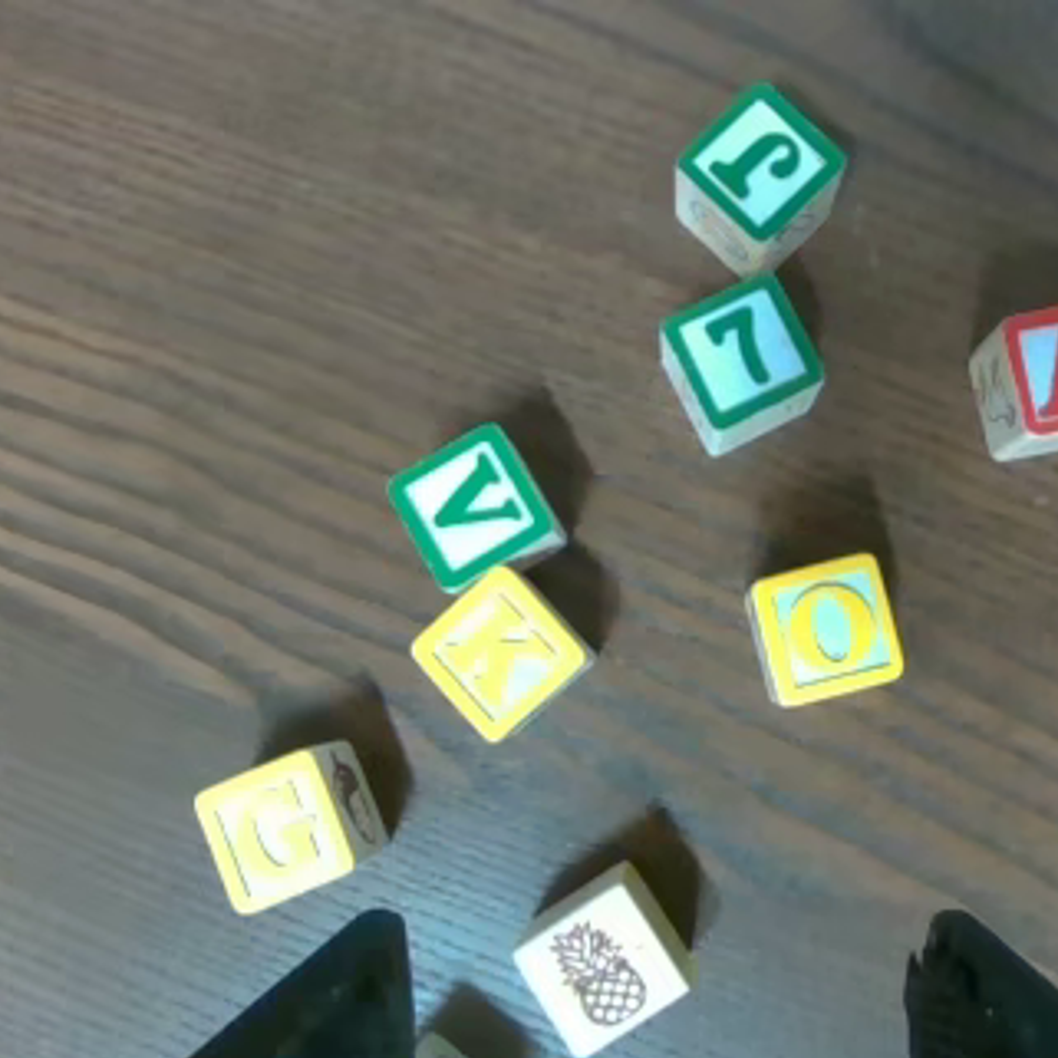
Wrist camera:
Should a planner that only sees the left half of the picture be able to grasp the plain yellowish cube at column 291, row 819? yes
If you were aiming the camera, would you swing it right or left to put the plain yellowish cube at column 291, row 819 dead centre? left
